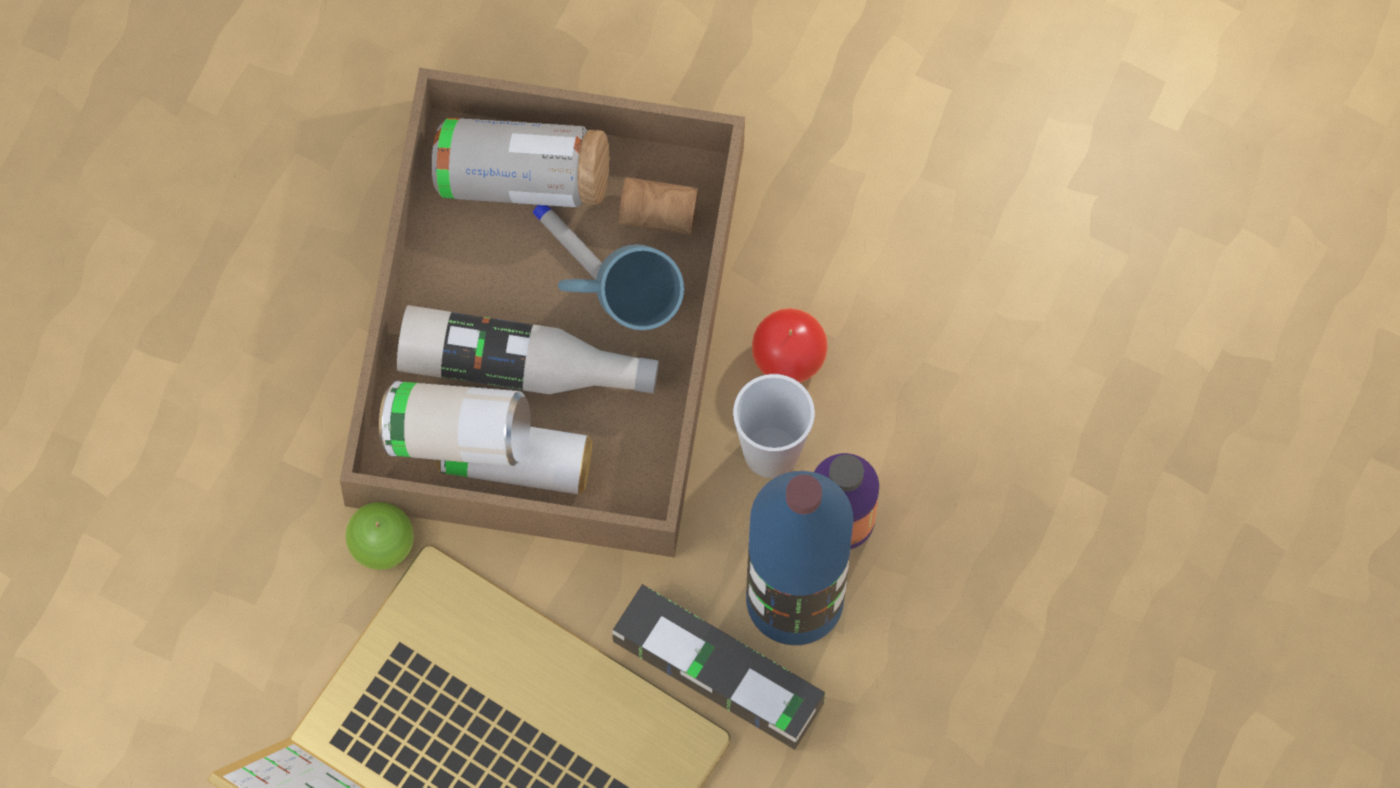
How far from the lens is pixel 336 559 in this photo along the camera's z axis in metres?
4.577

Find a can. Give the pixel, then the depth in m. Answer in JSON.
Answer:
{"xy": [454, 423], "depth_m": 4.488}

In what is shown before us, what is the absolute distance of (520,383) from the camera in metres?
4.588

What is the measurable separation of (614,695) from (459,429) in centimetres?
27.4

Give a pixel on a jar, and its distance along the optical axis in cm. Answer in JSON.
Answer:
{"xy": [520, 162], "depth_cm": 461.0}

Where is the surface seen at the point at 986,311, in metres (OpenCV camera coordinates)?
(0.261, -0.075, 4.658)

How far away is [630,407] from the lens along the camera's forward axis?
15.166 ft

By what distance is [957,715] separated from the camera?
4534 millimetres

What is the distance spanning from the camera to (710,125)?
464.6 centimetres

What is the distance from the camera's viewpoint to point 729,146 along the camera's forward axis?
4687mm

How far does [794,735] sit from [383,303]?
0.536 metres

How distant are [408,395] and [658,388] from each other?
251 millimetres

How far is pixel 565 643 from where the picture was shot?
4.541m

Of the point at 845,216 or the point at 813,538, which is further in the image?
the point at 845,216

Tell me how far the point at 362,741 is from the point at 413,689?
6.5cm

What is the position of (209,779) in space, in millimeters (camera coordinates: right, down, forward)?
(-414, 325, 4318)

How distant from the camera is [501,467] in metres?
4.556
